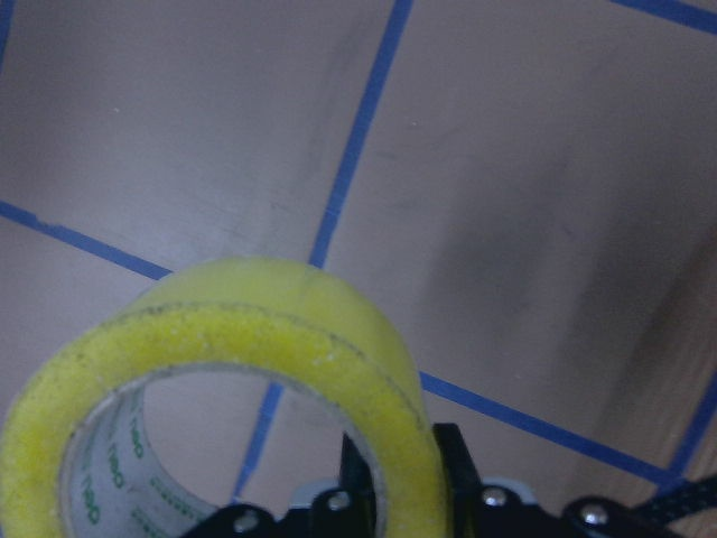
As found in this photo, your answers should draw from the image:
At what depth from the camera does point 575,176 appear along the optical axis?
0.286 metres

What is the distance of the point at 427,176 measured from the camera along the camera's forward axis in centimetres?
30.0

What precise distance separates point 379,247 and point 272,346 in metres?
0.192

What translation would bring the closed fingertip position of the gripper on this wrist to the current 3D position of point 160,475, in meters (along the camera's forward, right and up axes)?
(0.026, -0.084, -0.016)

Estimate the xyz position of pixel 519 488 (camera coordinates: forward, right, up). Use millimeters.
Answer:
(122, 37, -51)

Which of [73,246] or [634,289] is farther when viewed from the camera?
[73,246]

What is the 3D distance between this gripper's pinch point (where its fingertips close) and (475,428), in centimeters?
17.0

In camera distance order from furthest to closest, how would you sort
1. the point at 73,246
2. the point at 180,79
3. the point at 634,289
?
the point at 73,246 > the point at 180,79 > the point at 634,289

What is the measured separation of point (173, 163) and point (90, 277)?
9.8 cm

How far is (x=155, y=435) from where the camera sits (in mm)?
355

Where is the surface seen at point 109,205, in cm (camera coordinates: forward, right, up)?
(33.6, -16.2, 4.2)

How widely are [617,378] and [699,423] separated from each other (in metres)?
0.051

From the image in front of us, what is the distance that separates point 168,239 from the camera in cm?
33.2

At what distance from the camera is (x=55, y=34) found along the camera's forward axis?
32.5 centimetres

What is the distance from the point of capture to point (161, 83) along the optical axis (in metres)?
0.318

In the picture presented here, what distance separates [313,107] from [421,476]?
0.232m

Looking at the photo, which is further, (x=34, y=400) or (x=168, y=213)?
(x=168, y=213)

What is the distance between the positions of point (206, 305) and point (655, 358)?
0.878 ft

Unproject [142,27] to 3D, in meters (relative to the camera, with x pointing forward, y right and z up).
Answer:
(0.315, -0.132, 0.148)

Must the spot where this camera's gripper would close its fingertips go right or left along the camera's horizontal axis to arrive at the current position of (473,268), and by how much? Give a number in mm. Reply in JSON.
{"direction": "right", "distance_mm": 54}

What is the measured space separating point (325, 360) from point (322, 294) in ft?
0.087

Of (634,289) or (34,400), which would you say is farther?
(634,289)

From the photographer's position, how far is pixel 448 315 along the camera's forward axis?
0.309m

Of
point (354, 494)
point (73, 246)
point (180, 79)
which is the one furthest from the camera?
point (73, 246)

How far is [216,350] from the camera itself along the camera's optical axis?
0.405 ft

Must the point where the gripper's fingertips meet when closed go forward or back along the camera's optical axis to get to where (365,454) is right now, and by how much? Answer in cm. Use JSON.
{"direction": "back", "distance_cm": 3.1}

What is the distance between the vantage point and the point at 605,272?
0.291 meters
